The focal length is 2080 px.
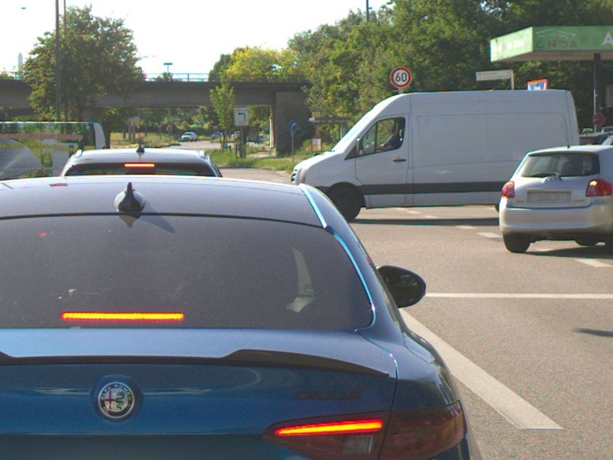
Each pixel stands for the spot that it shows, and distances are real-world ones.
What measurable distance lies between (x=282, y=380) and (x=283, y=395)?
6cm

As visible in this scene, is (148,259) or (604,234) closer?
(148,259)

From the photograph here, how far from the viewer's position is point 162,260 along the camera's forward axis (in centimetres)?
519

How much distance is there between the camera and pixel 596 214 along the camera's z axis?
28.3 m

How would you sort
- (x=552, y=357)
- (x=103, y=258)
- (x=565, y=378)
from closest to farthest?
(x=103, y=258)
(x=565, y=378)
(x=552, y=357)

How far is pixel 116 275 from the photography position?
15.6ft

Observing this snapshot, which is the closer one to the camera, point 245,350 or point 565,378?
point 245,350

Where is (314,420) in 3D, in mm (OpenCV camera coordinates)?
(17, 414, 4571)

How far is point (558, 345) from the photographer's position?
16.5 m

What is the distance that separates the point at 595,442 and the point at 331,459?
6.58 m

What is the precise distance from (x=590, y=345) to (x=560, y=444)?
18.7 feet

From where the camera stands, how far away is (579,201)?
28346 millimetres

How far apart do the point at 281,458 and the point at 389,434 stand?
0.97ft

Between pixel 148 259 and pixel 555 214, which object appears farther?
pixel 555 214

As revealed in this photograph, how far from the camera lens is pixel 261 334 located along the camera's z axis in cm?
482

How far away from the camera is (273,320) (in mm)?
5005

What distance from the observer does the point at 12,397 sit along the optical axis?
4550mm

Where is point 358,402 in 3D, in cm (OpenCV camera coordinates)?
(12, 38, 468)

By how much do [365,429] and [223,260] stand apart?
794mm

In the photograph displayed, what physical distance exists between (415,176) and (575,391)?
28.7 metres

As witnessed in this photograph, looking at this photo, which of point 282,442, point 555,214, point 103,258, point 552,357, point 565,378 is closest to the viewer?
point 282,442

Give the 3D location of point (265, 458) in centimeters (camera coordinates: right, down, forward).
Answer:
(-9, 50, 463)

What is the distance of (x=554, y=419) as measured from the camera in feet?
38.8
